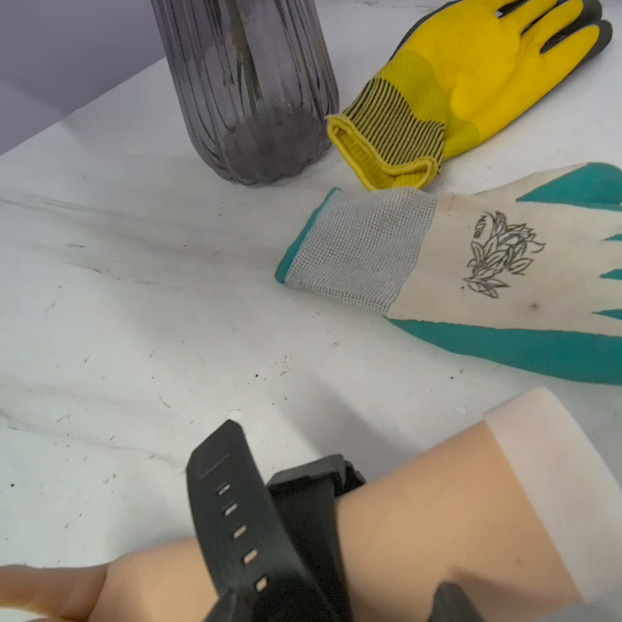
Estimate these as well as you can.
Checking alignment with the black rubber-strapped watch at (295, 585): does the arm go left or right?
Left

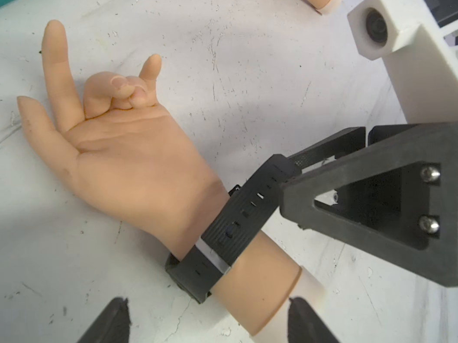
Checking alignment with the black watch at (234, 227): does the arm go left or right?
Right

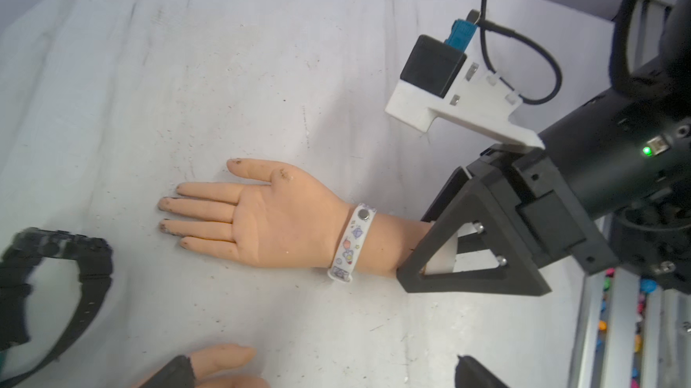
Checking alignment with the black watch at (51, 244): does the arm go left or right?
Left

